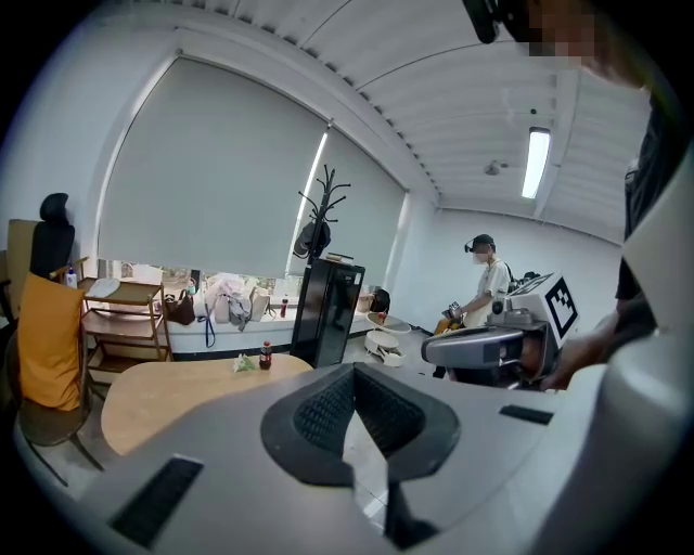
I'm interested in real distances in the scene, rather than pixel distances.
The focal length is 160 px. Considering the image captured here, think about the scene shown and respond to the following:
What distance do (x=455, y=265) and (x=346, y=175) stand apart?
259.9 cm

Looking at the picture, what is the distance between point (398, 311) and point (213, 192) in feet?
10.412

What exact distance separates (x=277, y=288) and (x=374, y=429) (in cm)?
177.7

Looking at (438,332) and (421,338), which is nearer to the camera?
(438,332)

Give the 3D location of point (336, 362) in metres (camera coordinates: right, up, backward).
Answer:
(-0.131, -0.851, -1.573)

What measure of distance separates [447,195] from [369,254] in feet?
7.568

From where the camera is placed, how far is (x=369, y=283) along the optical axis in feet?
8.366

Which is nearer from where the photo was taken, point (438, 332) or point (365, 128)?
point (365, 128)

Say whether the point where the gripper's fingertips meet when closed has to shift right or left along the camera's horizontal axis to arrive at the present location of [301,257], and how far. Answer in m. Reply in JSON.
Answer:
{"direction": "left", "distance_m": 0.376}

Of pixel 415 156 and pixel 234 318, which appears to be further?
pixel 415 156

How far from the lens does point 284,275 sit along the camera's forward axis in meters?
1.627

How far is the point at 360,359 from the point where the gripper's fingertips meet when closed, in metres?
1.950

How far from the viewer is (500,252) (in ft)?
7.820

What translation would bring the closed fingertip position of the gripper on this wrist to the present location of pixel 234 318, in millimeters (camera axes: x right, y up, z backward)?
(-949, -262, -1058)

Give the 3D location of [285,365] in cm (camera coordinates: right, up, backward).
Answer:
(-35.9, -48.7, -82.8)

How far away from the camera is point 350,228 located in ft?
6.587

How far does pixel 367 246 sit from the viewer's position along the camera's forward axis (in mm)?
2303

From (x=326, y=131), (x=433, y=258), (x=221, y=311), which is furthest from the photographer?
(x=433, y=258)

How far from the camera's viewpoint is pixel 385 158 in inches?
77.80

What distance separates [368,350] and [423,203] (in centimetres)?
275.7

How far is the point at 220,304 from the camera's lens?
43.21 inches

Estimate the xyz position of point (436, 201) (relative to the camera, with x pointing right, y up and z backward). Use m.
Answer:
(1.816, 1.650, -2.998)

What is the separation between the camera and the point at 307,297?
127.0cm

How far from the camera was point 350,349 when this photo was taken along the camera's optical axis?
2001 mm

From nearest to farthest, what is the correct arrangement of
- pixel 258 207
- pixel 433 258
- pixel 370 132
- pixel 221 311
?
pixel 221 311
pixel 258 207
pixel 370 132
pixel 433 258

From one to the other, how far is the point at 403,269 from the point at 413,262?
0.366 metres

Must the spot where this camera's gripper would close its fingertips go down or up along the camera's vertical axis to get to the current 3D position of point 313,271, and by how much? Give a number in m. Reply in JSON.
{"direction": "up", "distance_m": 0.118}
